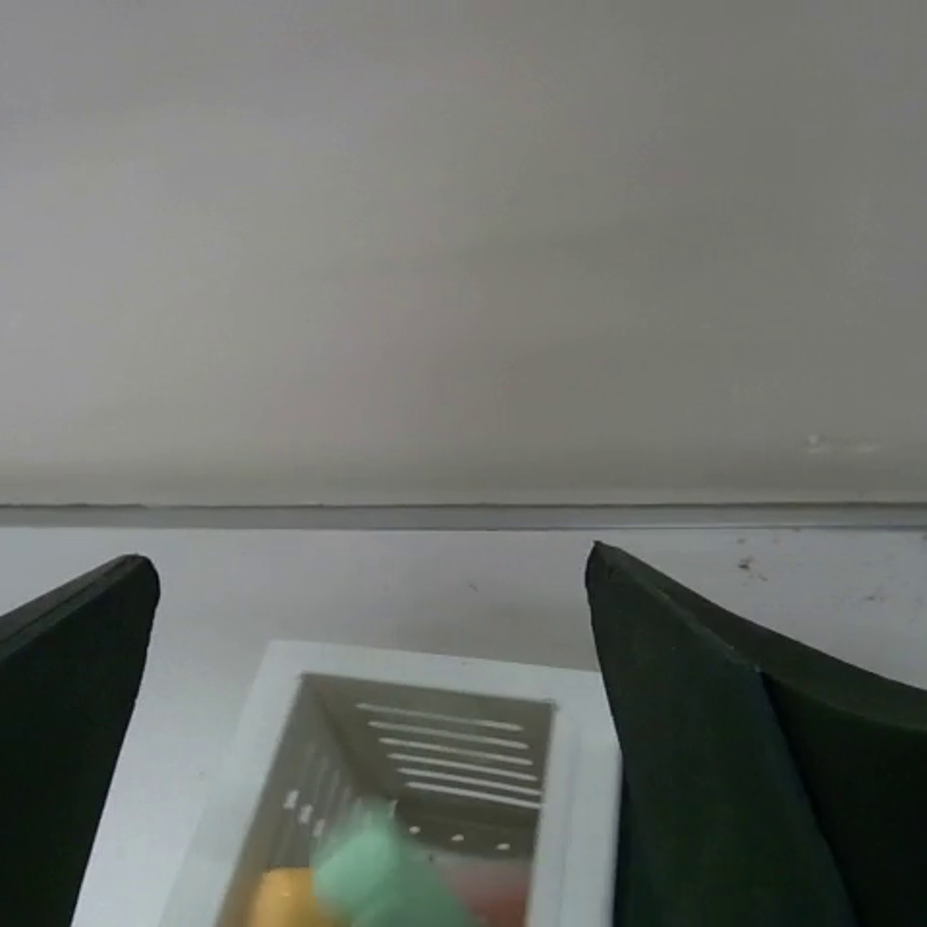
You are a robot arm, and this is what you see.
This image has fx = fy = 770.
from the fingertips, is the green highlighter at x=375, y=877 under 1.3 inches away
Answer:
no
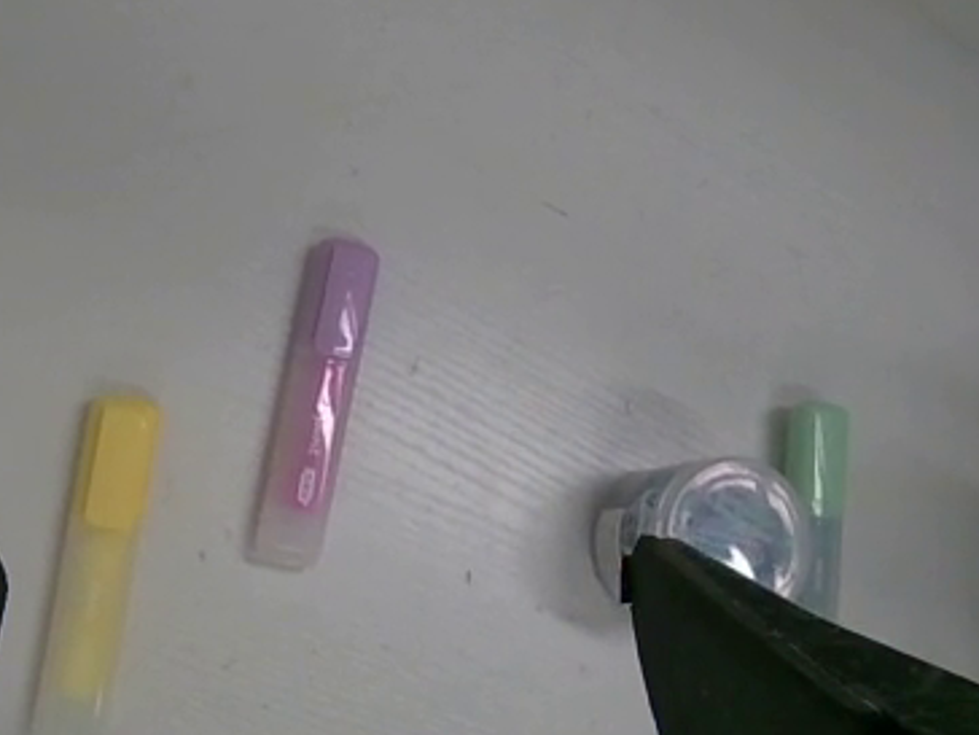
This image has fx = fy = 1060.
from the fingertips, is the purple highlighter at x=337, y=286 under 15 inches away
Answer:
yes
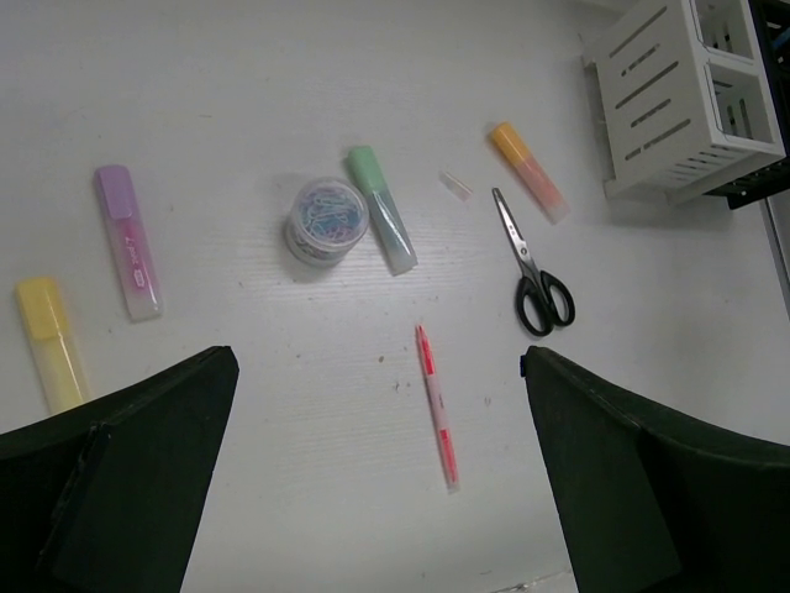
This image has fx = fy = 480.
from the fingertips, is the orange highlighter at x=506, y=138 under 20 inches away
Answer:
yes
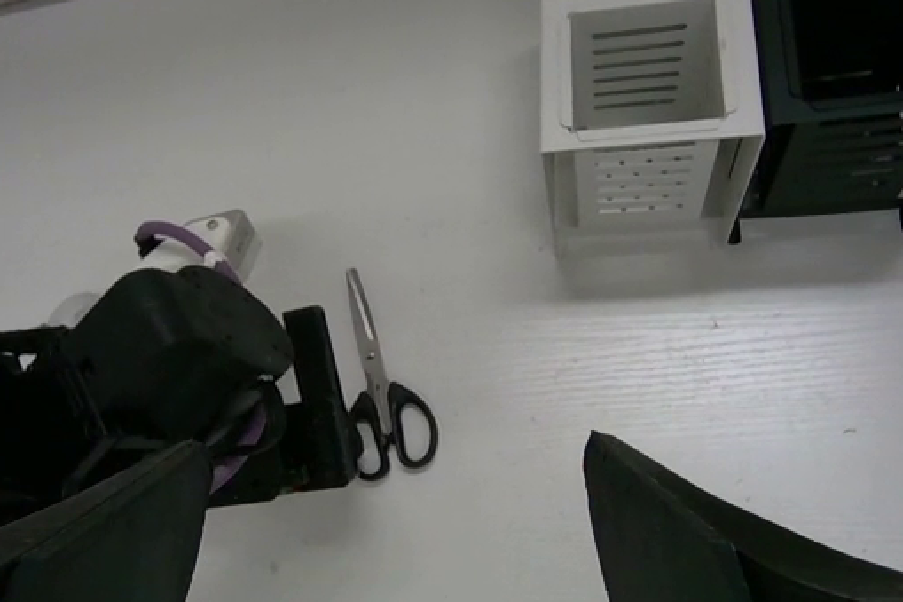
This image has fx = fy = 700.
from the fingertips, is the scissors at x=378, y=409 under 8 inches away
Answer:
no
